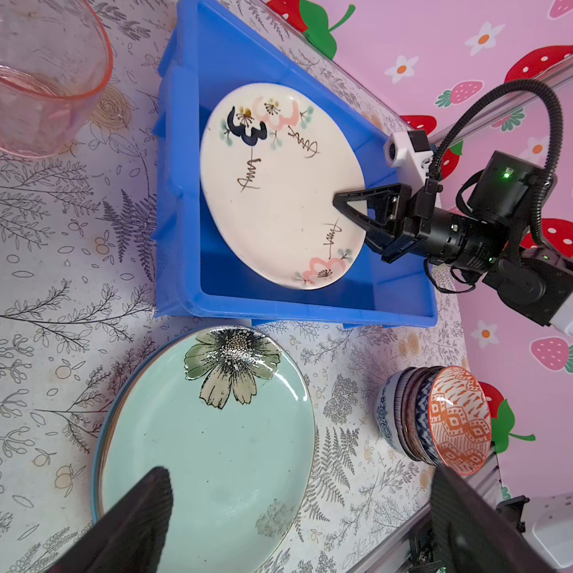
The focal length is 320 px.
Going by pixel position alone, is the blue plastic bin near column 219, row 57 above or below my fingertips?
above
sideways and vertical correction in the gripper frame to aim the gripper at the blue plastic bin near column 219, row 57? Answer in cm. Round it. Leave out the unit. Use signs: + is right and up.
-8, 14
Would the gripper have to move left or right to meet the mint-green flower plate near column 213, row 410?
left
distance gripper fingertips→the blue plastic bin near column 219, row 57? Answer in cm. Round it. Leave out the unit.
35
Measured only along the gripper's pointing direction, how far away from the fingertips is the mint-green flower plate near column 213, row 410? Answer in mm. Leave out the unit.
160
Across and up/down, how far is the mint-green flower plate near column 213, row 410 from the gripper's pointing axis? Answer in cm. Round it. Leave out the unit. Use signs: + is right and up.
-8, -13
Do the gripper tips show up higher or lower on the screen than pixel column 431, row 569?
higher
